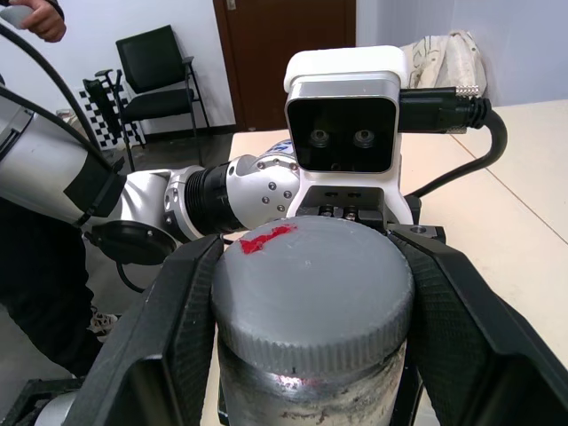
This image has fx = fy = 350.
1. what is distance between the spot at pixel (x=408, y=283) and the grey lid seen at (x=312, y=272)
(Unit: metres) Answer in JSON.
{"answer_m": 0.021}
2. what is distance between the spot at pixel (x=203, y=361) and the spot at pixel (x=500, y=201)
(Unit: metres) Answer in JSON.
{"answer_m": 0.477}
3. what is distance between the spot at pixel (x=389, y=382) and the spot at pixel (x=351, y=351)
(Unit: metres) Answer in JSON.
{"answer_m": 0.018}
4. what is distance between the spot at pixel (x=331, y=83) and the spot at pixel (x=322, y=57)
(Unit: metres) Answer in JSON.
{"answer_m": 0.017}
5. is the grey lid seen at (x=312, y=272) closer than 0.1 m to the camera
Answer in JSON.
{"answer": true}
6. Which is closer to the camera if you compare the spot at pixel (x=500, y=201) and the spot at pixel (x=322, y=57)? Answer in JSON.
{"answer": "spot at pixel (x=322, y=57)"}
7. The spot at pixel (x=408, y=283) is how far from the camera? (Unit: metres) Answer in JSON.
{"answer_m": 0.077}
8. Check which of the spot at pixel (x=389, y=382) and the spot at pixel (x=331, y=83) is farther from the camera. Answer in JSON.
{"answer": "spot at pixel (x=331, y=83)"}
